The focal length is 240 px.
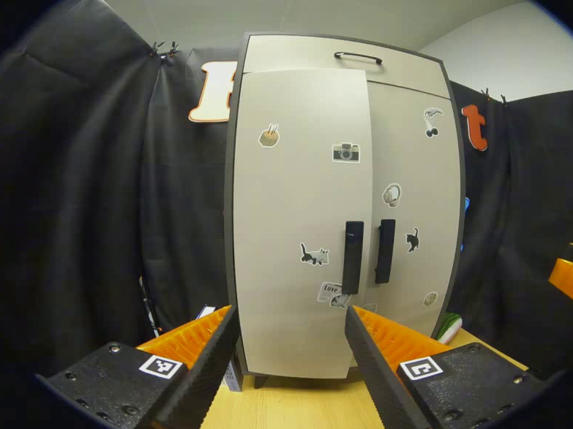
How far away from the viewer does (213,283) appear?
2.657 feet

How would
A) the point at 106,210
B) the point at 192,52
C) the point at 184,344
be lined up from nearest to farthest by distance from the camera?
1. the point at 184,344
2. the point at 106,210
3. the point at 192,52

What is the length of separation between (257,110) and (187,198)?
51.7 cm

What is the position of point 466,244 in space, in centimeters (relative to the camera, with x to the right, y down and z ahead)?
(76.3, 15.4, 77.4)

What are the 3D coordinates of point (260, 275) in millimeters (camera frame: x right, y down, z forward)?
(-47, 124, 400)

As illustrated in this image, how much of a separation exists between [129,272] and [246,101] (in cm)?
69.2

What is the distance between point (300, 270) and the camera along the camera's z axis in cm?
37.7

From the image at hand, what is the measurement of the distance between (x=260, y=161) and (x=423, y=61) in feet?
1.736

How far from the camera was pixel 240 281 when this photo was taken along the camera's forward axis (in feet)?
1.348

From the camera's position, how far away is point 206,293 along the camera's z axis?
811 millimetres

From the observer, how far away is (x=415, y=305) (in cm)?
42.5

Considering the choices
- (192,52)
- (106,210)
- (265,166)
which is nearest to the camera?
(265,166)

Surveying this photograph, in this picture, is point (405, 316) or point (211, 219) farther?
point (211, 219)

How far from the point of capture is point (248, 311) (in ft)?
1.352

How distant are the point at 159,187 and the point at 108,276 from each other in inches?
15.73

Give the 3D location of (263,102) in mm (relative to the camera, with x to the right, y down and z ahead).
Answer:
(-42, -224, 369)

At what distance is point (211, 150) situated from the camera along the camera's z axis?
0.763 metres

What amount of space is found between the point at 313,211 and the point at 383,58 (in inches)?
17.90

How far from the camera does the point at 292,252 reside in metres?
0.378

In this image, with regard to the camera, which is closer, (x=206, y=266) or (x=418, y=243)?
(x=418, y=243)

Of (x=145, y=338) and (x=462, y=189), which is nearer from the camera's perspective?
(x=462, y=189)

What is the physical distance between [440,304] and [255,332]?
43.1 centimetres

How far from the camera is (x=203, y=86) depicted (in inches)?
28.35
